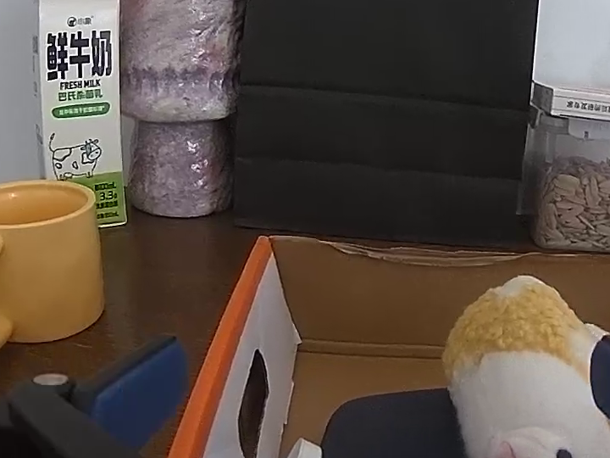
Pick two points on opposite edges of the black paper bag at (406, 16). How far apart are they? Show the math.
Actual size ≈ 24.8 cm
Edges: (247, 4), (535, 27)
Size in the image = √((535 − 247)² + (27 − 4)²) = 289 px
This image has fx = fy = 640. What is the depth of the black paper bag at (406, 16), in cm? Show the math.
Distance from the camera = focal length × actual size ÷ size in the image = 640 × 24.8 ÷ 289 = 54.9 cm
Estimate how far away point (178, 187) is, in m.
0.568
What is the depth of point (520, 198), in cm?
59.2
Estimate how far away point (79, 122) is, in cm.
49.1
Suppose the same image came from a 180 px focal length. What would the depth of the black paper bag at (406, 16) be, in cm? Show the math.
Distance from the camera = focal length × actual size ÷ size in the image = 180 × 24.8 ÷ 289 = 15.4 cm
